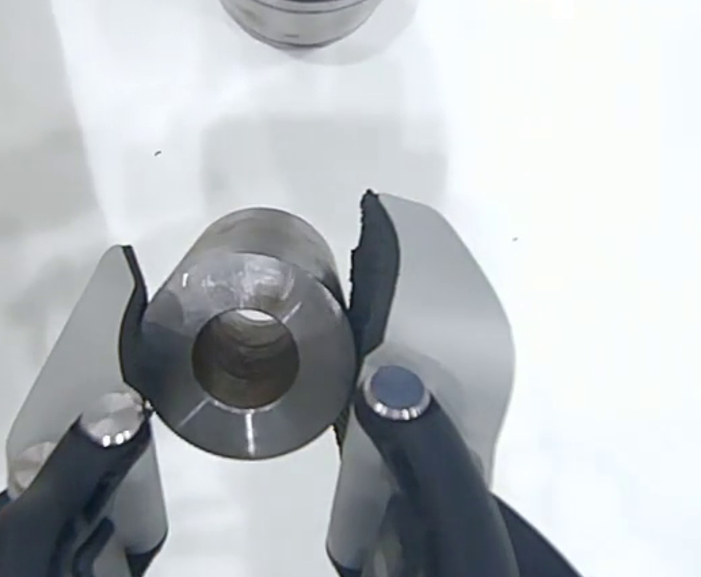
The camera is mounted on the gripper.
Given the spot at <549, 508> and the spot at <342, 191>, return the one closer to the camera.

The spot at <342, 191>, I think.

Distance of the small steel cylinder at <252, 356> from the lens?

Roughly 0.102 meters from the viewpoint.

Let me check the distance from the spot at <437, 126> to the small steel cylinder at <252, 356>.

My estimate is 0.116 meters.

Estimate the distance between the camera and the spot at <437, 126>.

Its depth is about 0.193 meters.

Given the spot at <492, 337> and the spot at <557, 371>, return the one farther from the camera.

It's the spot at <557, 371>.

What is the Euclidean distance between the spot at <492, 337> and the spot at <342, 191>?

roughly 0.110 meters

